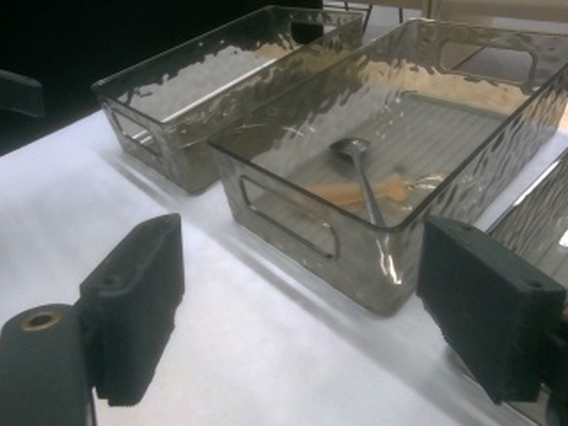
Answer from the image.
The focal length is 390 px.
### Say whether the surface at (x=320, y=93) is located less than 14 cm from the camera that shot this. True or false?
False

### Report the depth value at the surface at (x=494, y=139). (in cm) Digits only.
22.4

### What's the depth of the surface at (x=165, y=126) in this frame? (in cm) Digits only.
29.8

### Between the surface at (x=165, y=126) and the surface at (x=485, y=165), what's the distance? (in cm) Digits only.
22.5

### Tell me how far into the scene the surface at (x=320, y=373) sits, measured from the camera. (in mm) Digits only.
213

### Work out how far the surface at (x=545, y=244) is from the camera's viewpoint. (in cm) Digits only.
25.6

